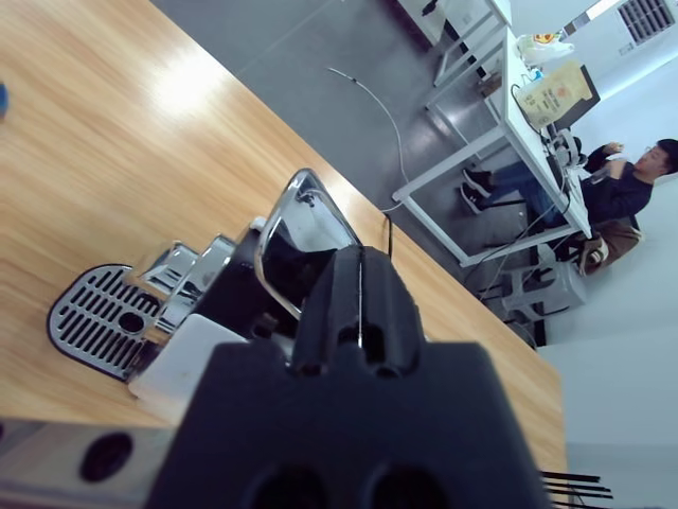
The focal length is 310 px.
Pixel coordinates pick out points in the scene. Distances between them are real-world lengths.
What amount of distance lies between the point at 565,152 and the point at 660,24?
291.3cm

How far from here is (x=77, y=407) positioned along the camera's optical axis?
241 millimetres

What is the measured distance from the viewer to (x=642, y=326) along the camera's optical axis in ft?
6.800

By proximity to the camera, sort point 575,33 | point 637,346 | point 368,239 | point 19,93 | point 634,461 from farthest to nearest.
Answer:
point 575,33, point 637,346, point 634,461, point 368,239, point 19,93

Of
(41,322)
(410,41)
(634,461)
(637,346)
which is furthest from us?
(410,41)

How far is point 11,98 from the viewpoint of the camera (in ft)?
0.879

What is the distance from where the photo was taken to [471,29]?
134.36 inches

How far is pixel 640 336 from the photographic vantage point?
2044 millimetres

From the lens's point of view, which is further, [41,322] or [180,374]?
[41,322]

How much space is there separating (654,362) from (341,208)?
246.4 centimetres

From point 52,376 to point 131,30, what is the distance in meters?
0.388

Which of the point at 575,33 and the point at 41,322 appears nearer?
the point at 41,322

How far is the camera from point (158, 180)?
33.2 cm

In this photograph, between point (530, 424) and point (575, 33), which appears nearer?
point (530, 424)

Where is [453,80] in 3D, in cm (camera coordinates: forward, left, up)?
(304.7, -102.7, 183.9)

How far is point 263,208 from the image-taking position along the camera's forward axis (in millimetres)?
407

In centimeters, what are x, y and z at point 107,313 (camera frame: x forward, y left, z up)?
(25.8, 19.9, -3.6)

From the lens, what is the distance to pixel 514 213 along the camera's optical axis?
3214 millimetres

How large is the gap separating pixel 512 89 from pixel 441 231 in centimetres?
86.4

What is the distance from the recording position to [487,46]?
3223mm

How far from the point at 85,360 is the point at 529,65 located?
2.886m

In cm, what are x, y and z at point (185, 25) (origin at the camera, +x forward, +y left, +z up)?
(135.5, 71.0, 106.6)

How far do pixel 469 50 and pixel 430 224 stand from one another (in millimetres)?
2517
